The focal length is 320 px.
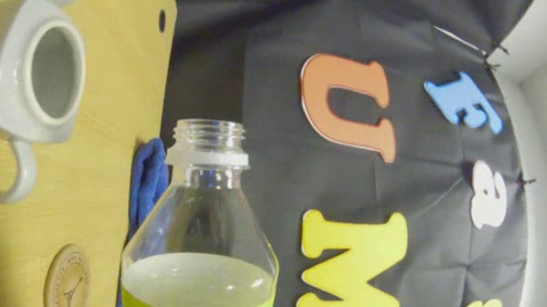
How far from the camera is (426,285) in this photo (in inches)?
30.67

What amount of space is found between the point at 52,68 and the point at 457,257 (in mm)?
1109

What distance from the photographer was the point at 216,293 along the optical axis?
0.301ft

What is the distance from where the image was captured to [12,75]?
79 mm

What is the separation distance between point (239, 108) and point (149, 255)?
0.698 m

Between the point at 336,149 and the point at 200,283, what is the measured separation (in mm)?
757

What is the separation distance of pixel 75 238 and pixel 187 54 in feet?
2.179

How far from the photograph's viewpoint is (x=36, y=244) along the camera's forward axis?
0.627 feet

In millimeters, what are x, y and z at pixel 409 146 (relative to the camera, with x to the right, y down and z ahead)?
(428, -37, 914)

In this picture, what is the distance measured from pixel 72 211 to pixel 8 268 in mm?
120

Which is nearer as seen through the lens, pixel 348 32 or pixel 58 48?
pixel 58 48

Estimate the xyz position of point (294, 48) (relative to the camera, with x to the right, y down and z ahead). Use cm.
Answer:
(7.8, -35.7, 89.5)

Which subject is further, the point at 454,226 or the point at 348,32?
the point at 348,32

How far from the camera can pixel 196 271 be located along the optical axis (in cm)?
9.4

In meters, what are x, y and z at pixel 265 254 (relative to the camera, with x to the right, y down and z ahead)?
(-0.002, 0.043, 0.113)

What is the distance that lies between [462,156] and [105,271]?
1148 millimetres

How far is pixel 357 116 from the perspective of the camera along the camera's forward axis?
2.884 feet

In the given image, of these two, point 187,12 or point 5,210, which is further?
point 187,12

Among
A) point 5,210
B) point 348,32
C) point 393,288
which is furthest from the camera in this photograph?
point 348,32

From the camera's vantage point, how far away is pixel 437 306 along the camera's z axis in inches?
30.36

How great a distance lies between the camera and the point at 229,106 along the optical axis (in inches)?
30.18

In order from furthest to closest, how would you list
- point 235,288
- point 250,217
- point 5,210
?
point 5,210
point 250,217
point 235,288

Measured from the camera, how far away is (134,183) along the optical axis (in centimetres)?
46.2
